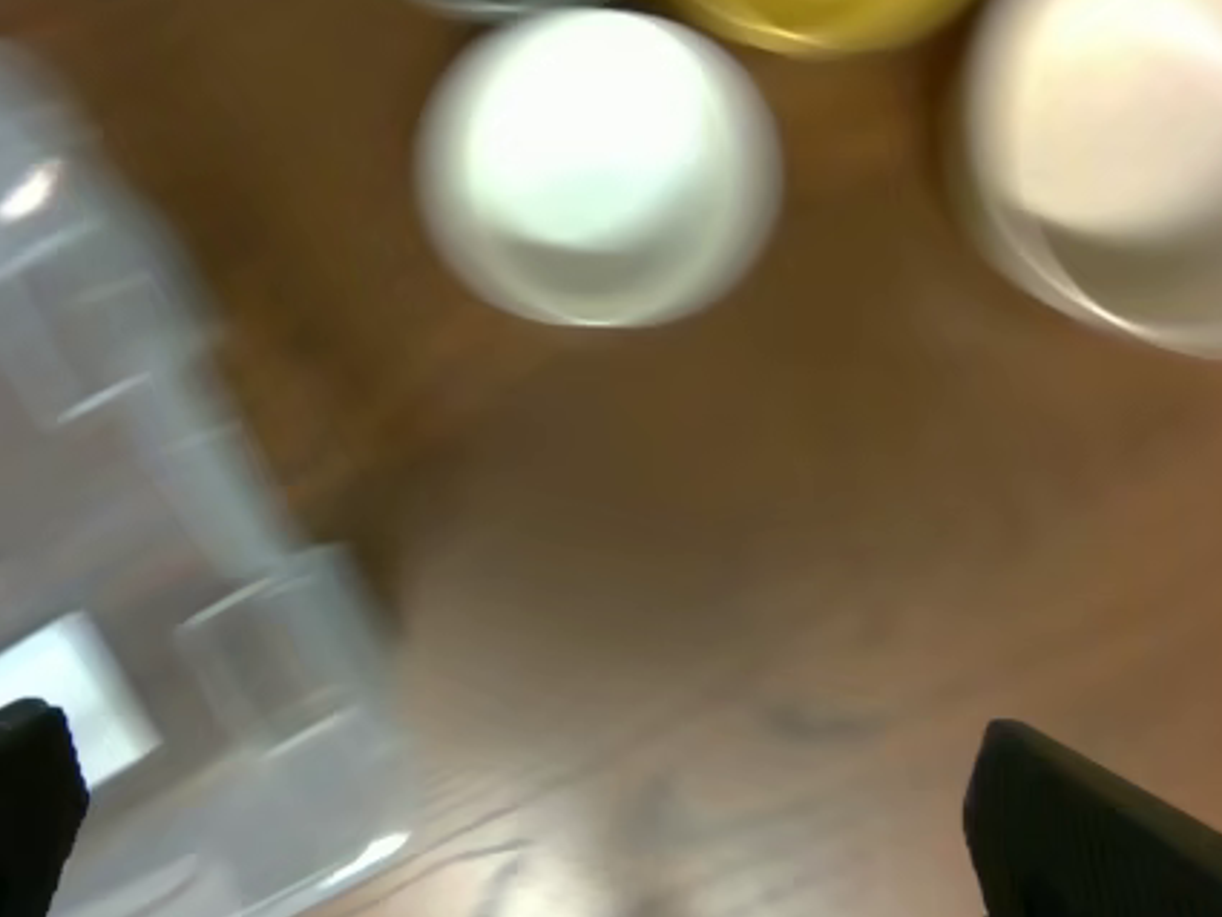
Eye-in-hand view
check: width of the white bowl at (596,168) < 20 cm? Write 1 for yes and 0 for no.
1
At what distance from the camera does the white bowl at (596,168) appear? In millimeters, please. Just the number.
392
